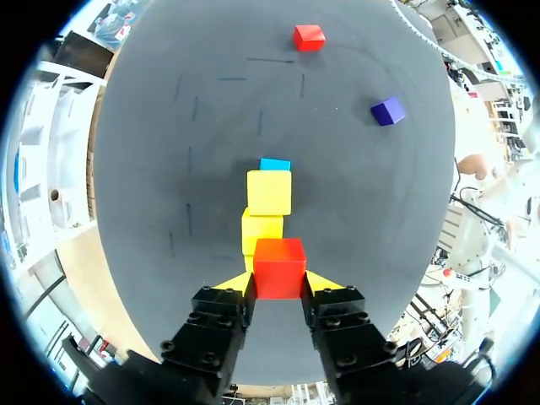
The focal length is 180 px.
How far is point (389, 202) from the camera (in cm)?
22.6
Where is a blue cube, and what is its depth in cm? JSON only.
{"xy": [267, 164], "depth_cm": 19.7}
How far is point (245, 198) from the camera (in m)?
0.212
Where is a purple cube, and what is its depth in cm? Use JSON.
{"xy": [389, 111], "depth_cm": 16.5}
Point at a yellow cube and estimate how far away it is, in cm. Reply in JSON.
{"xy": [268, 186], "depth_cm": 12.0}
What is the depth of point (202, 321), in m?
0.060
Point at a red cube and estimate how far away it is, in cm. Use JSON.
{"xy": [280, 257], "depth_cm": 10.2}
